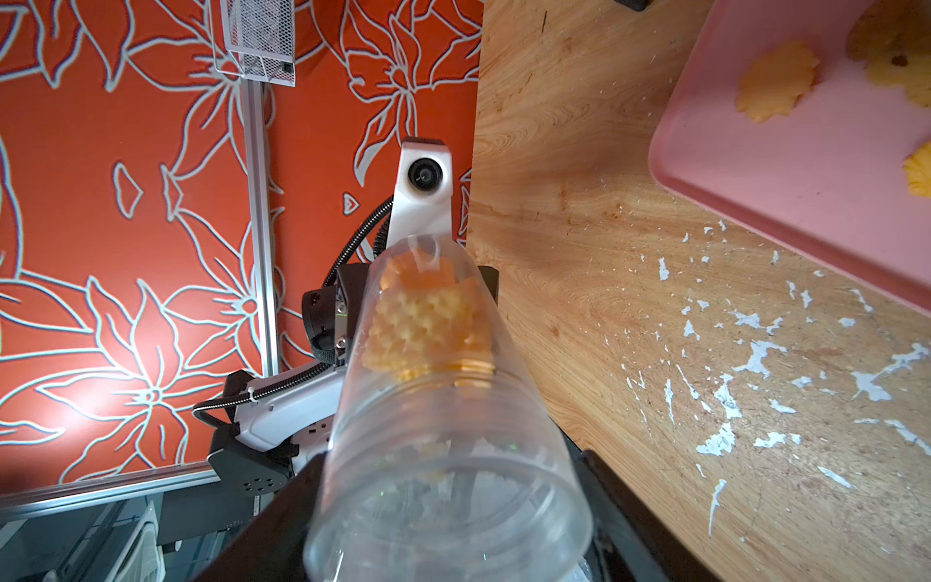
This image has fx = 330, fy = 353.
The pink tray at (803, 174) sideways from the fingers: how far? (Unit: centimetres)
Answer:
22.3 centimetres right
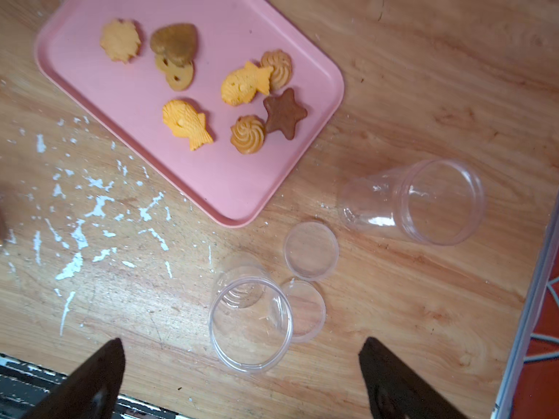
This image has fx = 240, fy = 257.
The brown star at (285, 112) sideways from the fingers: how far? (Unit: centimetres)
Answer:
4.6 centimetres right
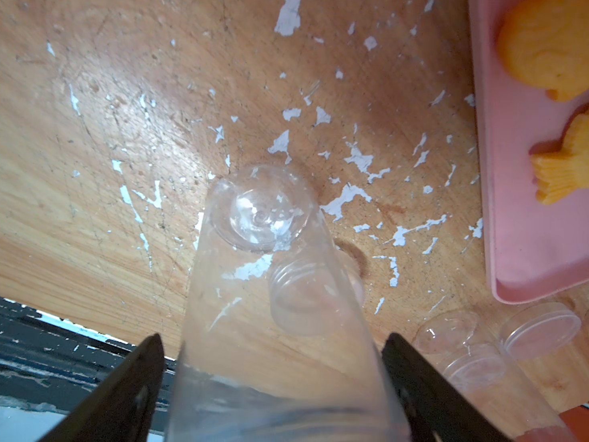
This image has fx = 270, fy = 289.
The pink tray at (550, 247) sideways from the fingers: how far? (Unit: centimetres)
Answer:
20.2 centimetres right
